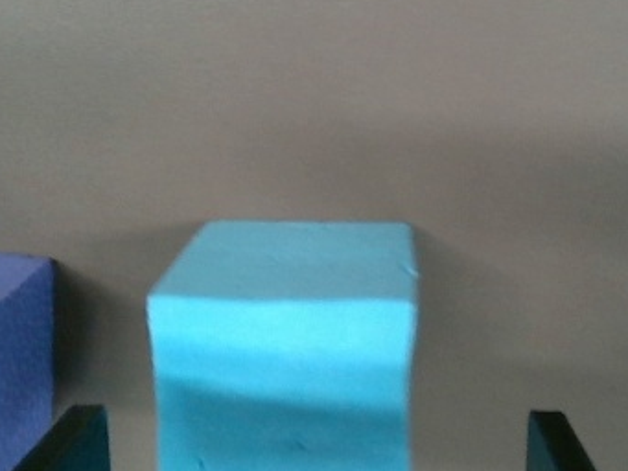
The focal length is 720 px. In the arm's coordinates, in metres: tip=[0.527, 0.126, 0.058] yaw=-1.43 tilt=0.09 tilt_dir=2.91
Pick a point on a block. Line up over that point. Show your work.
Block: at (284, 365)
Spot straight below the gripper: (325, 416)
Gap right in the picture ≈ -0.009 m
Gap up in the picture ≈ 0.013 m
Picture right, in the arm's axes = (cos(yaw), sin(yaw)) = (cos(-1.43), sin(-1.43)) = (0.140, -0.990)
Picture up, in the arm's axes = (-sin(yaw), cos(yaw)) = (0.990, 0.140)
Move = gap right · picture right + gap up · picture up = -0.009 · (0.140, -0.990) + 0.013 · (0.990, 0.140) = (0.012, 0.011) m
Target = tip + move = (0.527, 0.126) + (0.012, 0.011) = (0.539, 0.137) m
Distance to move = √(0.012² + 0.011²) = 0.016 m
Lined up to begin with (within 0.02 m)? 0.016 < 0.02, so yes
